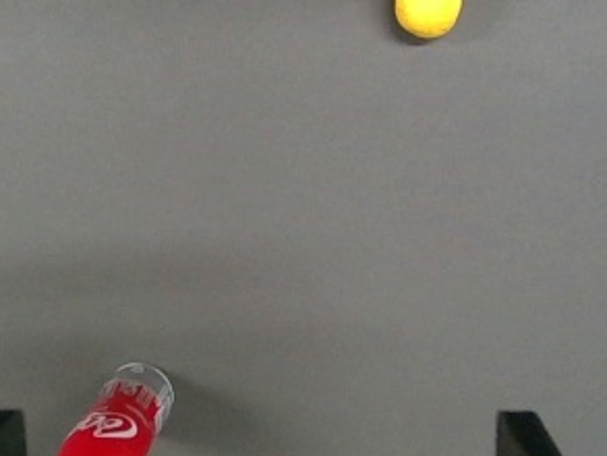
**How far away from the viewer does point x=603, y=179 sit in centimetres? Digits only.**
57.6

**Any idea how far point x=603, y=179 is from point x=197, y=179 in centimetres? Digits only.**
28.6

**What depth would a depth sensor at the camera report for point x=527, y=7 in centimetres? Digits only.**
54.8

**What is the distance between the camera and point x=601, y=372 in centimetres? Digits only.**
61.4

**If I'm looking through this camera, how far away is point x=365, y=380 in centimetres? Digits only.**
61.8

**Please report the distance between the lens and point x=197, y=179. Use centimetres. Digits only.**
58.5

**How far is point x=216, y=144 from where the picture was taken in centimetres? Digits only.**
57.9

**distance from point x=216, y=144 to point x=527, y=7 in centimetres? Digits only.**
23.4

